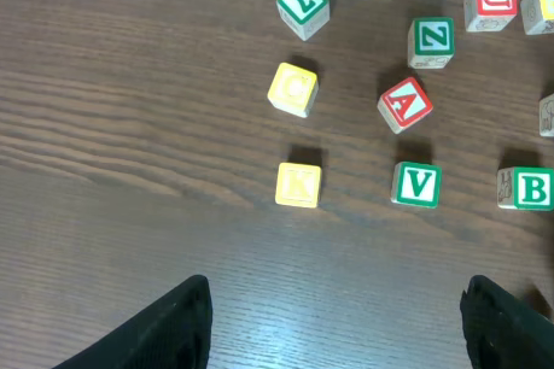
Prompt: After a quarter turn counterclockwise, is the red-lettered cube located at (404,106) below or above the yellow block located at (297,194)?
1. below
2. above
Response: 2

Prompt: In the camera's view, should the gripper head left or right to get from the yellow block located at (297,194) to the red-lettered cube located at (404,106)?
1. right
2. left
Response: 1

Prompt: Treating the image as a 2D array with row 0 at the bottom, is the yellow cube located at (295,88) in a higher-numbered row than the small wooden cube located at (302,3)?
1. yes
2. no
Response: 2

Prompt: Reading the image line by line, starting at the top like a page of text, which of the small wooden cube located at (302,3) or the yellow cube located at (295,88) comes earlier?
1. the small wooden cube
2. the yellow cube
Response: 1

